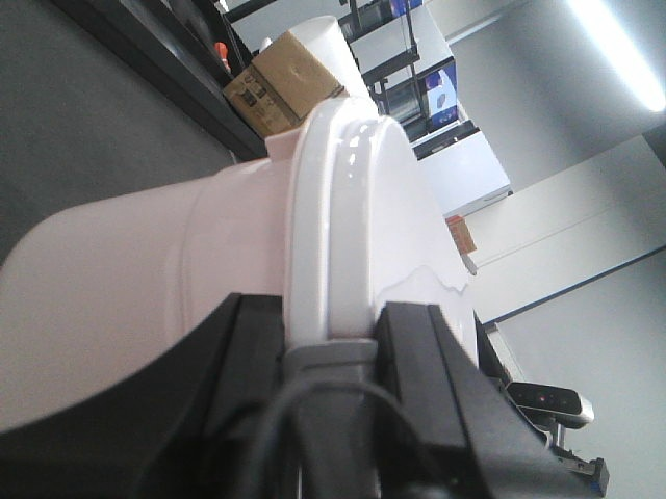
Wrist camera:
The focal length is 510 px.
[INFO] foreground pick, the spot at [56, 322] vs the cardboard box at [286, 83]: the spot at [56, 322]
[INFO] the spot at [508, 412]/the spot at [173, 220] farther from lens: the spot at [173, 220]
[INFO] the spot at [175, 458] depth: 2.6 inches
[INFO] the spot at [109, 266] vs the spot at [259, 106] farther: the spot at [259, 106]
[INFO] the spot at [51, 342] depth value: 6.9 inches
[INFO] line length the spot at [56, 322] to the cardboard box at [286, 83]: 44.7 inches
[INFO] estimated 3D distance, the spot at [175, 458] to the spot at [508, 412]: 1.9 inches
